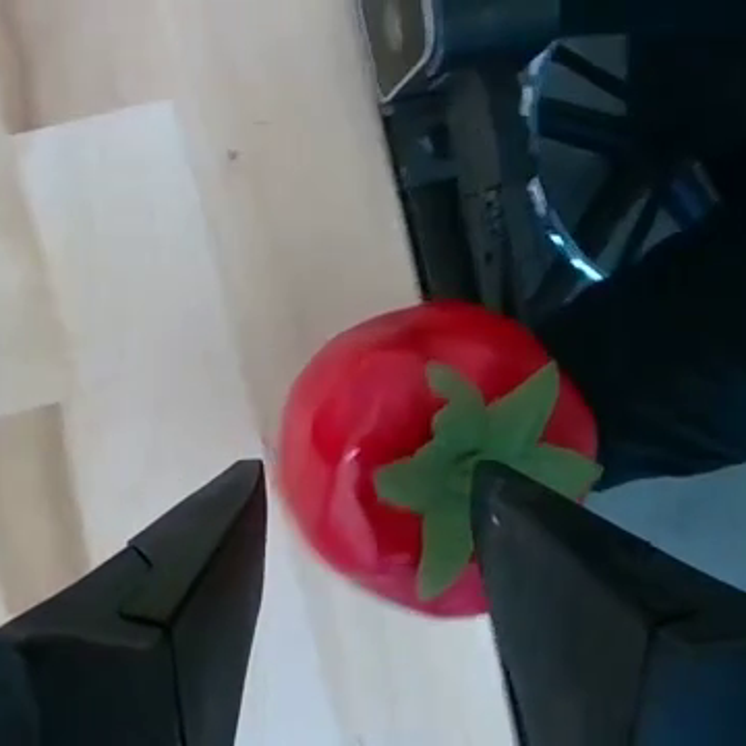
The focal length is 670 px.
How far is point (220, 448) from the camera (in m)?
0.183
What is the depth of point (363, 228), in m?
0.178
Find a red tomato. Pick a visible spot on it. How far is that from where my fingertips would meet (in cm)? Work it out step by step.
Where the fingertips would meet: pixel (377, 495), depth ≈ 11.0 cm
Red tomato: pixel (363, 403), depth ≈ 12.4 cm
Ahead = object depth − fingertip depth = 12.4 − 11.0 = 1.4 cm
Right of the fingertips ≈ -0.1 cm
Down from the fingertips ≈ -1.5 cm
Total distance = √(ahead² + right² + down²) = √(1.4² + (-0.1)² + (-1.5)²) = 2.1 cm
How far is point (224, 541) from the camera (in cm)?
7.5
